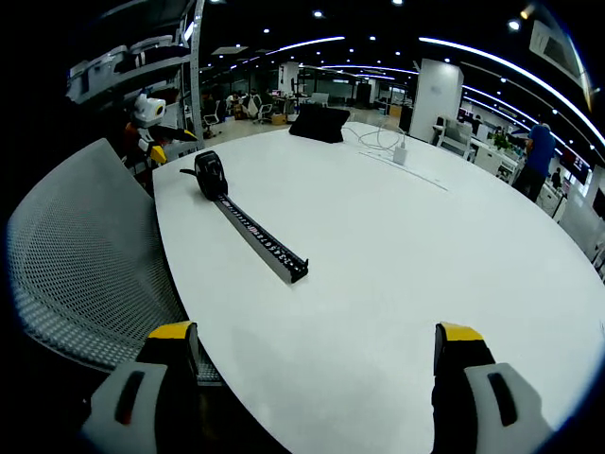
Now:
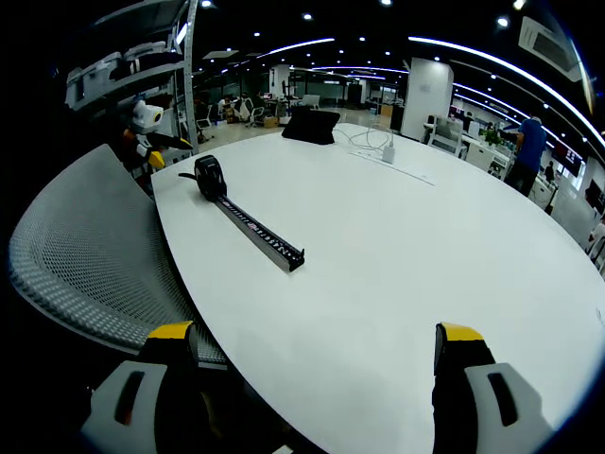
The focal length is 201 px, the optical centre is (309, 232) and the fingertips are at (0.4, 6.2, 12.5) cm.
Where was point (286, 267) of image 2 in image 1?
[287, 278]
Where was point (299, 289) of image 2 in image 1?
[300, 302]
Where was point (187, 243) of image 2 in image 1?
[183, 245]
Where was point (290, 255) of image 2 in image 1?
[293, 265]
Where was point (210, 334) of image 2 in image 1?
[202, 349]
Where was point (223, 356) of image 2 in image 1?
[216, 373]
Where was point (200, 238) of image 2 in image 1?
[197, 241]
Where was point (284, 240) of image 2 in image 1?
[286, 247]
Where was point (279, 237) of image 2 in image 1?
[281, 244]
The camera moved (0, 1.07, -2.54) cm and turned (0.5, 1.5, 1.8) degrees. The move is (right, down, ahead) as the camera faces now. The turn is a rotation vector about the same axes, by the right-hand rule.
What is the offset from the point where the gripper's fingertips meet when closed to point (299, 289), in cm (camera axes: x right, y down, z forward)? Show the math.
In image 1: (300, 302)
Lens distortion: too large to triangulate
Depth ≈ 22.7 cm
Right of the camera ≈ -1.2 cm
Down from the camera ≈ 6.6 cm
From the fingertips = (right, down, depth) − fingertips = (-1.2, 6.6, 22.7) − (0.4, 6.2, 12.5) = (-1.6, 0.4, 10.2) cm
Would closing now pinch that exact spot? no
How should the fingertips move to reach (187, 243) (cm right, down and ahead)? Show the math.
In image 1: (183, 245)
Lens distortion: too large to triangulate
Depth ≈ 28.0 cm
Right of the camera ≈ -19.5 cm
Down from the camera ≈ 1.7 cm
From the fingertips = (right, down, depth) − fingertips = (-19.5, 1.7, 28.0) − (0.4, 6.2, 12.5) = (-19.9, -4.5, 15.5) cm
Would closing now pinch that exact spot? no
